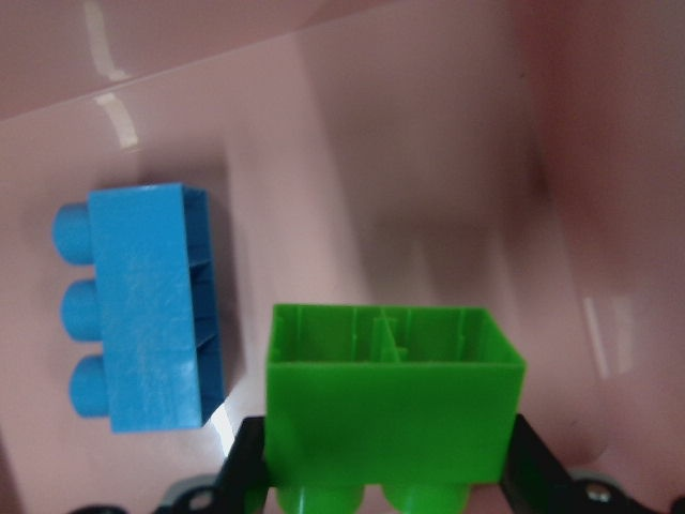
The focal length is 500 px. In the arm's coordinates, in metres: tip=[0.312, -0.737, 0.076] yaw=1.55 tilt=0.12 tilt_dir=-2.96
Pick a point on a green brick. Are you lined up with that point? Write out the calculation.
Green brick: pixel (391, 402)
Where the gripper would land: (381, 437)
Error right in the image ≈ 0.002 m
Error up in the image ≈ 0.021 m
Image right, in the arm's axes = (cos(yaw), sin(yaw)) = (cos(1.55), sin(1.55)) = (0.021, 1.000)
Image up, in the arm's axes = (-sin(yaw), cos(yaw)) = (-1.000, 0.021)
Move = error right × image right + error up × image up = 0.002 × (0.021, 1.000) + 0.021 × (-1.000, 0.021) = (-0.021, 0.002) m
Goal = tip + move = (0.312, -0.737) + (-0.021, 0.002) = (0.291, -0.735) m
Length of the move = √((-0.021)² + 0.002²) = 0.021 m
Lined up (within 0.02 m)? 0.021 ≥ 0.02, so no
